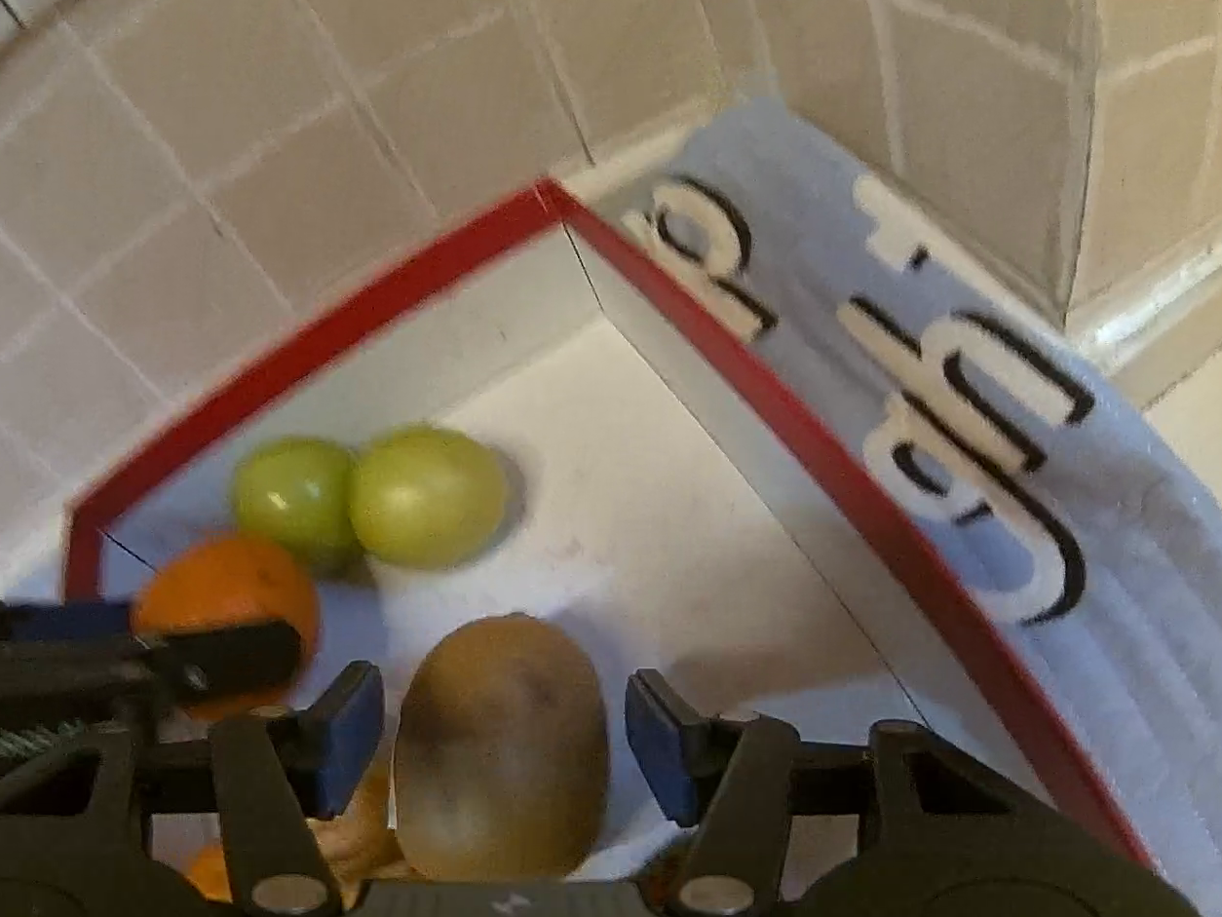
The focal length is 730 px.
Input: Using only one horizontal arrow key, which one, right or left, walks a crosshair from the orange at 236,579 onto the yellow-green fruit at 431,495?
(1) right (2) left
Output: (1) right
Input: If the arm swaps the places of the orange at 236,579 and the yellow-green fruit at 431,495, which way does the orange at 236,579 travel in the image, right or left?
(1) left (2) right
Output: (2) right
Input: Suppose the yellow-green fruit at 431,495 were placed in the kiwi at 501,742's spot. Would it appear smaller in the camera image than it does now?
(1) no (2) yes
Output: (1) no
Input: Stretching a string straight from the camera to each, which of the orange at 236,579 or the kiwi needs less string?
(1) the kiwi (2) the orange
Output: (1) the kiwi
